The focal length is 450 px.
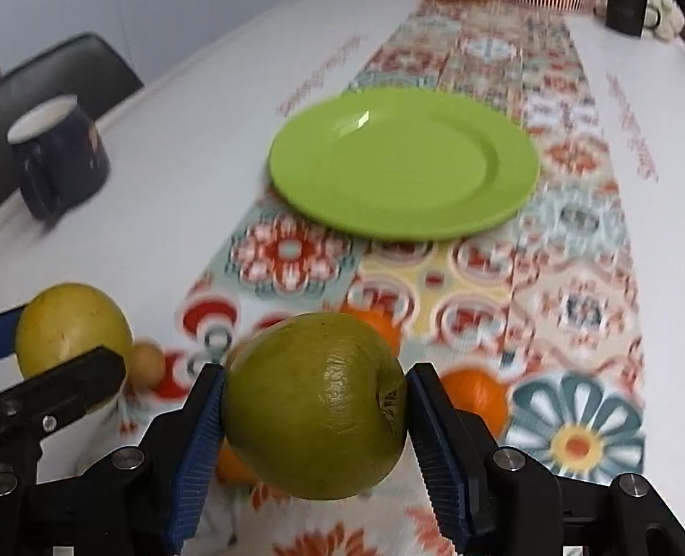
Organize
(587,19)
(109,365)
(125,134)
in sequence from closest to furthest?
(109,365) → (125,134) → (587,19)

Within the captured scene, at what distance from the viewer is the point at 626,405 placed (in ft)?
0.672

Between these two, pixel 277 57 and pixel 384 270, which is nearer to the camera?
pixel 384 270

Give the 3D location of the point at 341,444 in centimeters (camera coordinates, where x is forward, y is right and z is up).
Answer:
(9.4, 0.0, -3.7)

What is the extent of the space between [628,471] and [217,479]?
0.686 feet

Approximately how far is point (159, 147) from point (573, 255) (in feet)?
1.292

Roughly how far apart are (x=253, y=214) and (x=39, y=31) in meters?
0.901

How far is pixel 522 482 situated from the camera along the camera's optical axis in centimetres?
6.8

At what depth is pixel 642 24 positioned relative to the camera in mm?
627

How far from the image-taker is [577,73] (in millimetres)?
498

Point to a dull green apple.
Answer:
(319, 407)

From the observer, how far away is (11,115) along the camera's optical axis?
0.418 meters

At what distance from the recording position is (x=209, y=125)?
44.0 cm

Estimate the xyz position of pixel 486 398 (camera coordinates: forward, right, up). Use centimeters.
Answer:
(18.4, 6.3, -5.3)

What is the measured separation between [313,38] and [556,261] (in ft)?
1.718

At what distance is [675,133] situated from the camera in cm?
39.4

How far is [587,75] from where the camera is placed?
1.625 feet
